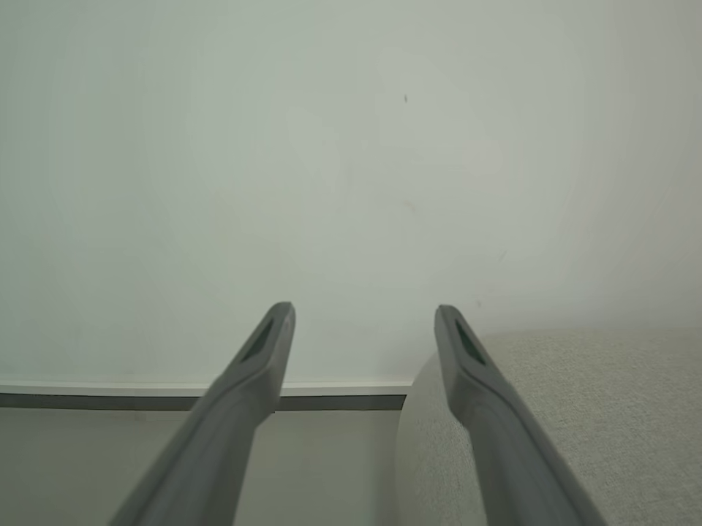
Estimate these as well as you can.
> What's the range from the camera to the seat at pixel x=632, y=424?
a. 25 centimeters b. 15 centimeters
a.
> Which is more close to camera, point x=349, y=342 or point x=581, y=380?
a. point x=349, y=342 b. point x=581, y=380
b.
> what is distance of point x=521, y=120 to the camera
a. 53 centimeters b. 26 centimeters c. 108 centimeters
a.
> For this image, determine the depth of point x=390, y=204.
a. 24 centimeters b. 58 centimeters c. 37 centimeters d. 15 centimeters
b.
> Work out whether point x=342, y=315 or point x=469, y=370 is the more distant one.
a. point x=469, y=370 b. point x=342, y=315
b.
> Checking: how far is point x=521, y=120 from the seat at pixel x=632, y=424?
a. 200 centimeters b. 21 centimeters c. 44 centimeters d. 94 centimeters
c.
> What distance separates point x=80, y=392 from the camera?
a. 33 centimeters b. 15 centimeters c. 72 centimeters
c.
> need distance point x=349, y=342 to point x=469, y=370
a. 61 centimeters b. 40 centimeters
a.
